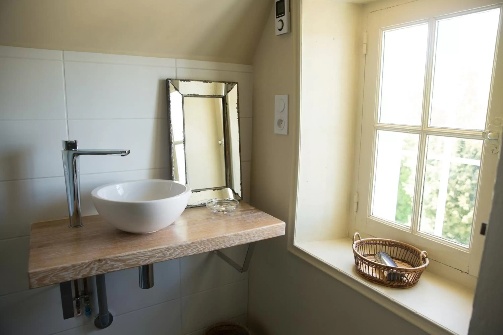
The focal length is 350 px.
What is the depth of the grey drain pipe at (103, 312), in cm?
135.7
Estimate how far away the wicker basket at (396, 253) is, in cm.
121.8
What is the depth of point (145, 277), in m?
1.351
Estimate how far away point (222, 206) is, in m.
1.512
